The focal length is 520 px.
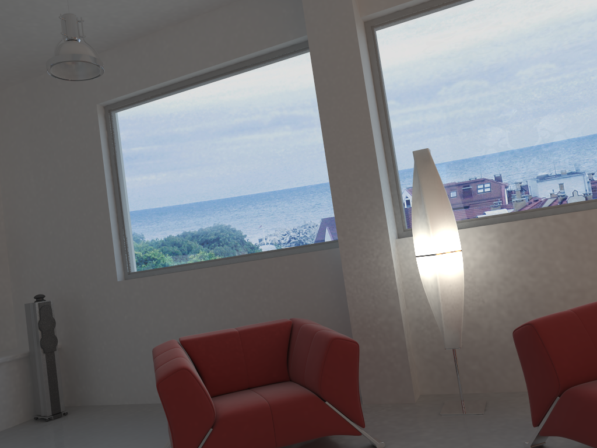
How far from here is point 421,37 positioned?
13.4 ft

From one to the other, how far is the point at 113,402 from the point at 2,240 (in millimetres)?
2209

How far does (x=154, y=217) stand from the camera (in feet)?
16.7

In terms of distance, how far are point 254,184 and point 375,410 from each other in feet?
7.10

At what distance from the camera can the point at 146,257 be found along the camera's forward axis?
5134mm

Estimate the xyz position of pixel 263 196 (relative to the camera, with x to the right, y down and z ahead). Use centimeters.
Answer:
(-32, -24, 463)

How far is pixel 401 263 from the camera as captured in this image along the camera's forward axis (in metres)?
4.01

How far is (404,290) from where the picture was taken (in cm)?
400

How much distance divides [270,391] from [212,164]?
95.5 inches

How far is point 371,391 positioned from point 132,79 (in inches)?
143

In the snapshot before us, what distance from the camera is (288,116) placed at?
14.9 ft

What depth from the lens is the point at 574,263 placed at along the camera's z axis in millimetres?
3544

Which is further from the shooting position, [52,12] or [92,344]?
[92,344]

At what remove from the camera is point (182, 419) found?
2.68m

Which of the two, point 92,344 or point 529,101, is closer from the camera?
point 529,101

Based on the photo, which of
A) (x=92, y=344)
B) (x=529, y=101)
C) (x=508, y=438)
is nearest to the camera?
(x=508, y=438)

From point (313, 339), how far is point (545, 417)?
4.34ft

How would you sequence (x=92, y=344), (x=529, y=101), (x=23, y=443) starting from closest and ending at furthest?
(x=529, y=101), (x=23, y=443), (x=92, y=344)

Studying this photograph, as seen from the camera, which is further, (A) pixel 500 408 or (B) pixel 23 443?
(B) pixel 23 443

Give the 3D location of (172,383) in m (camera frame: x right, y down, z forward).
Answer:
(-0.65, 0.83, 2.69)

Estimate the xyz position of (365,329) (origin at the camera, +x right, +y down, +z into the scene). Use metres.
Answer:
(0.51, 0.80, 3.91)

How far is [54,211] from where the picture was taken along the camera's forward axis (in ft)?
17.9

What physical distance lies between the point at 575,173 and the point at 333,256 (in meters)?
1.88
